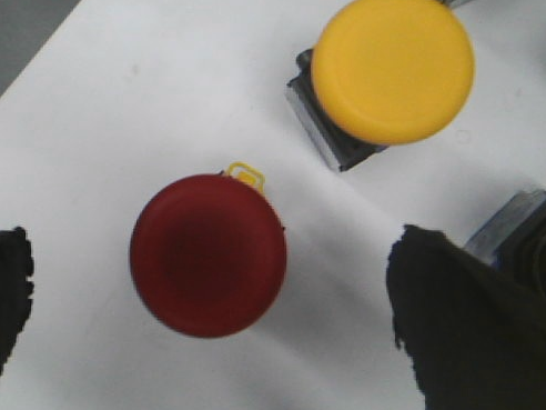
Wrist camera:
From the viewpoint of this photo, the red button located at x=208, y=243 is 13 centimeters away.
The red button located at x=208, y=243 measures 4 centimeters across.
